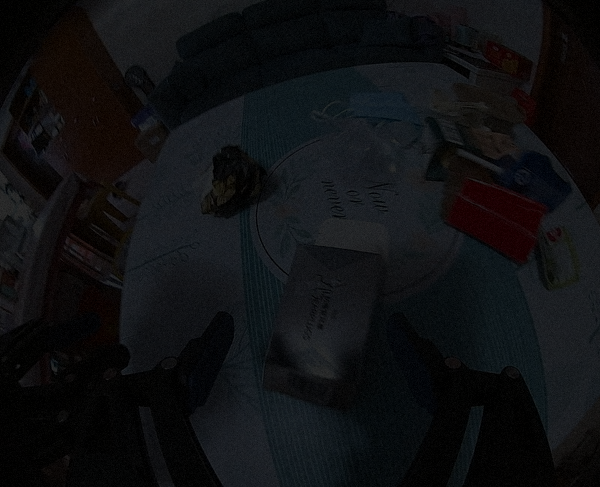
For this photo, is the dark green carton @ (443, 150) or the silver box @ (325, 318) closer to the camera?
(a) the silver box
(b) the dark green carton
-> a
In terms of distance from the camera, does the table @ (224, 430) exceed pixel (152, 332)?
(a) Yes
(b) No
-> b
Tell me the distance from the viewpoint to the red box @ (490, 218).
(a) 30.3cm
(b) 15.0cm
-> b
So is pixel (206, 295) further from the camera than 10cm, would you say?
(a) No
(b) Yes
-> b
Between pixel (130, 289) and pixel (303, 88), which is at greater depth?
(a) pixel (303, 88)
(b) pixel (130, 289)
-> a
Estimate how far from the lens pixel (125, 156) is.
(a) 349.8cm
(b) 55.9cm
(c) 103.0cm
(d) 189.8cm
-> d
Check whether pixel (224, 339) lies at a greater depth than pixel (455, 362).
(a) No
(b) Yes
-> b
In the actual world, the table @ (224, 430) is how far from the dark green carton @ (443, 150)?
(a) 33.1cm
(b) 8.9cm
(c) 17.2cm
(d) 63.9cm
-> a
